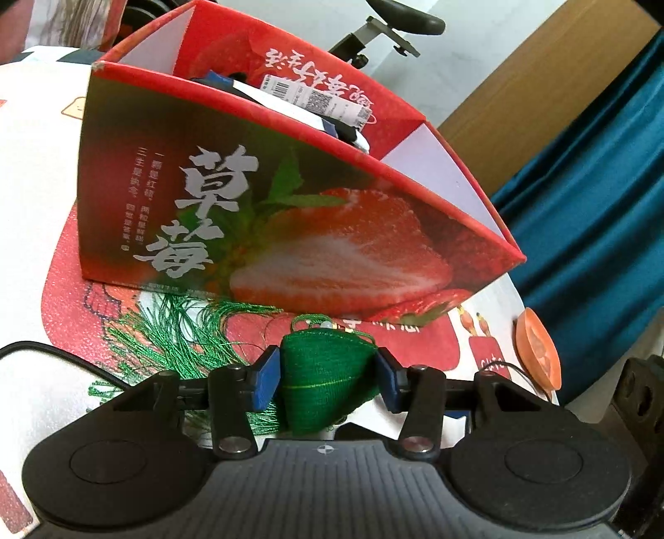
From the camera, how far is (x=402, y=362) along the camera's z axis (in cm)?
26.2

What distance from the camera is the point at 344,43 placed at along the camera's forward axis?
0.71 m

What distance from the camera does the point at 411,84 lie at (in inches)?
33.86

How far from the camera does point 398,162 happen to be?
0.36 metres

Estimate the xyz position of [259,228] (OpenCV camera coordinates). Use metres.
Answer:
(-0.031, -0.024, 0.140)

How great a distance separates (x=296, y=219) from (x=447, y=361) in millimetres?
242

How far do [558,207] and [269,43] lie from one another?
0.90 m

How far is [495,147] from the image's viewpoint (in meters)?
0.73

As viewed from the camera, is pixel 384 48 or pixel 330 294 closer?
pixel 330 294

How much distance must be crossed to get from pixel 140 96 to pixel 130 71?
10 millimetres

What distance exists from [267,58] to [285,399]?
0.974ft

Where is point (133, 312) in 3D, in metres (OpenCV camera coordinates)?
(-0.111, 0.019, 0.153)

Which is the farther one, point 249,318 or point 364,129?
point 364,129

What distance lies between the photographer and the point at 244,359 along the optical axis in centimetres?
18.1

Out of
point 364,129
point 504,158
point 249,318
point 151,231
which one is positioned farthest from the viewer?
point 504,158

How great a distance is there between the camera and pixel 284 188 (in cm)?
12.3

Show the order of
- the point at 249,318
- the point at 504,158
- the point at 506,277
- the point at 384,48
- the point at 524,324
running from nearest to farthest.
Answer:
1. the point at 249,318
2. the point at 524,324
3. the point at 506,277
4. the point at 504,158
5. the point at 384,48

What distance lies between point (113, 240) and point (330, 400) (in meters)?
0.13

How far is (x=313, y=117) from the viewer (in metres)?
0.25

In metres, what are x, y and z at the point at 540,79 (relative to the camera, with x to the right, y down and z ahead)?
(0.555, -0.517, 0.527)

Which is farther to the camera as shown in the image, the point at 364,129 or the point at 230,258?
the point at 364,129

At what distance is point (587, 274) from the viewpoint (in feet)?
2.14

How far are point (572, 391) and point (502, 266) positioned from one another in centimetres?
85.9
